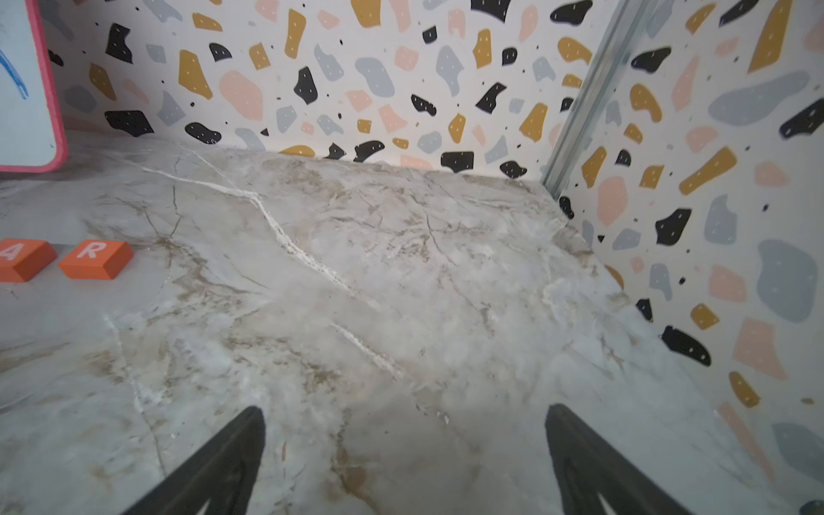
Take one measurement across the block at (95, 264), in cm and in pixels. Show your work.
Real size ≈ 3.1 cm
Opposite edges: (95, 279), (96, 240)
Size in the image = √((96 − 95)² + (279 − 240)²) = 39 px
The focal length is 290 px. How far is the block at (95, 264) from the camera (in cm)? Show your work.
Distance = focal length × real size ÷ size in the image = 290 × 3.1 ÷ 39 = 23.1 cm
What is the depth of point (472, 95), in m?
0.428
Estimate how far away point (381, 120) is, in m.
0.443
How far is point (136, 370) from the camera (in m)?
0.184
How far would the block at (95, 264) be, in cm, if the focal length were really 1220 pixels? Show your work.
Distance = focal length × real size ÷ size in the image = 1220 × 3.1 ÷ 39 = 97.0 cm
